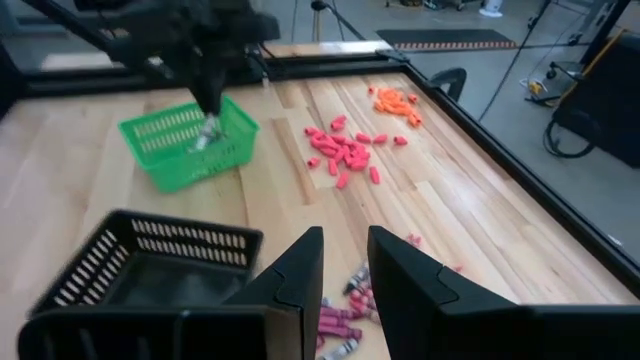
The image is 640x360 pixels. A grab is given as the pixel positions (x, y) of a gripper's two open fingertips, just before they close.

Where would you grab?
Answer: [[241, 273], [273, 276]]

